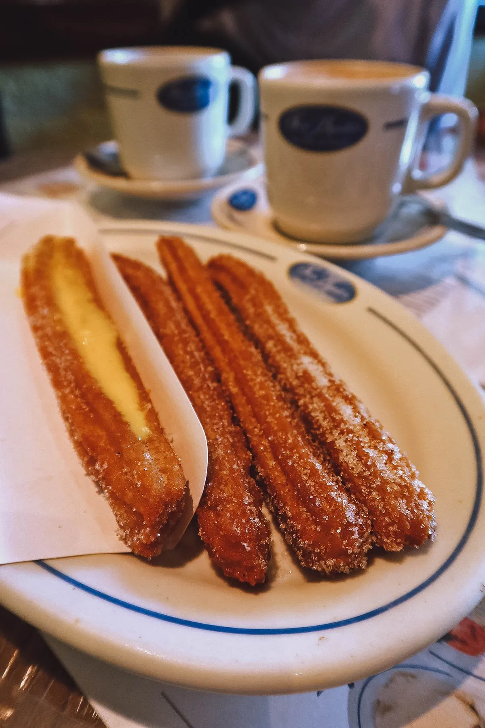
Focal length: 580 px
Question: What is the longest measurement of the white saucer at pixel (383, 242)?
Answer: close to 5.1 in

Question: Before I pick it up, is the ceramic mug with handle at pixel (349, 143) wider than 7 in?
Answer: no

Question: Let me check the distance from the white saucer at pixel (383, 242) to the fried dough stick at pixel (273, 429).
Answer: The distance is about 6.2 in.

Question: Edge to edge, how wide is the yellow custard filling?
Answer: 0.7 in wide.

